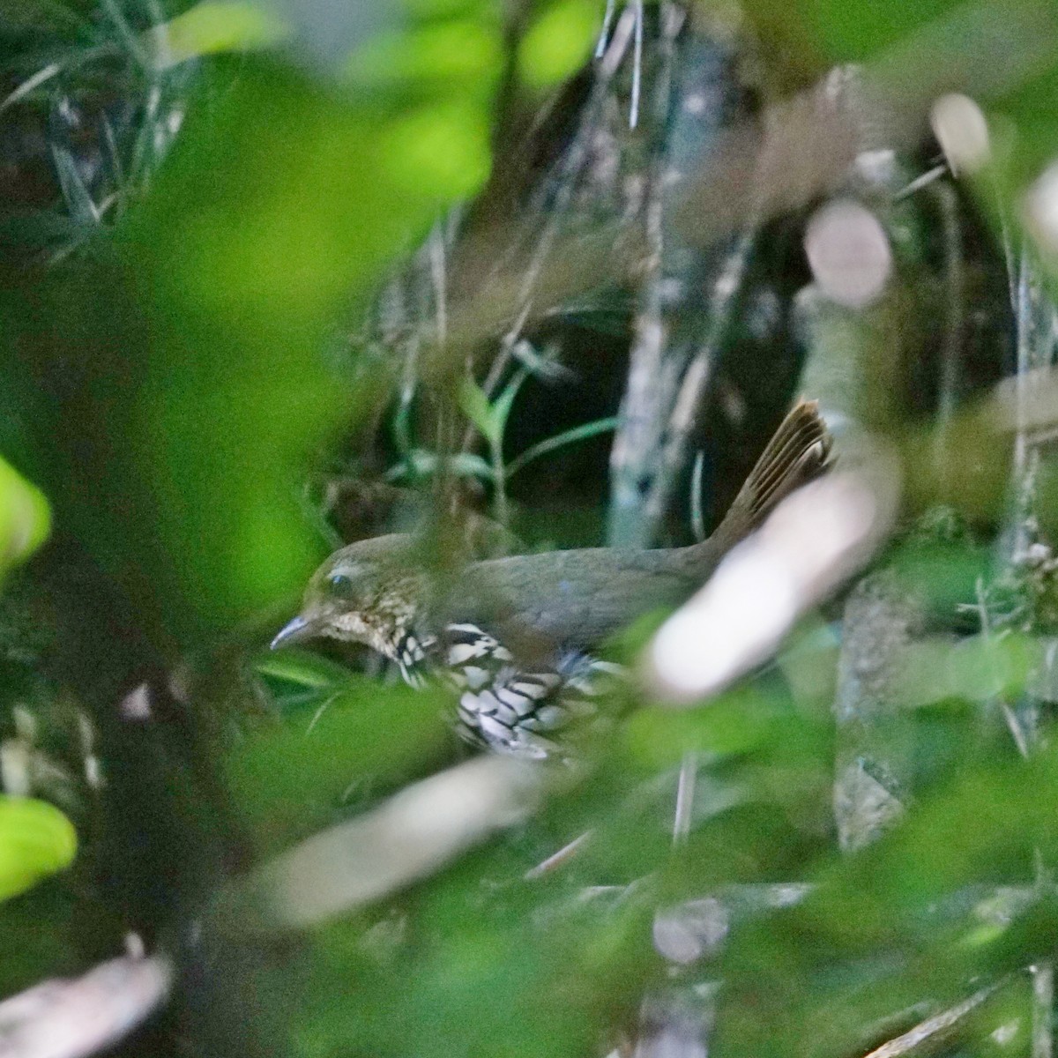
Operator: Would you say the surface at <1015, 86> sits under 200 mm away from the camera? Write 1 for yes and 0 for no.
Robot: 0
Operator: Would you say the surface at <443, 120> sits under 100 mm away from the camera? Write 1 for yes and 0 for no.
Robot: 0
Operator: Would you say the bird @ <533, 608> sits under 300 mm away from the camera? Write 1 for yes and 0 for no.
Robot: 0
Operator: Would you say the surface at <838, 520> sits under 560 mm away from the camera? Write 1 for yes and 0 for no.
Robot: 1
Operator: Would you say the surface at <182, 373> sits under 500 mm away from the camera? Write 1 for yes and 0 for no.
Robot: 1
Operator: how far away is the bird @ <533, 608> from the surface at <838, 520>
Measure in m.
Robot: about 0.191 m
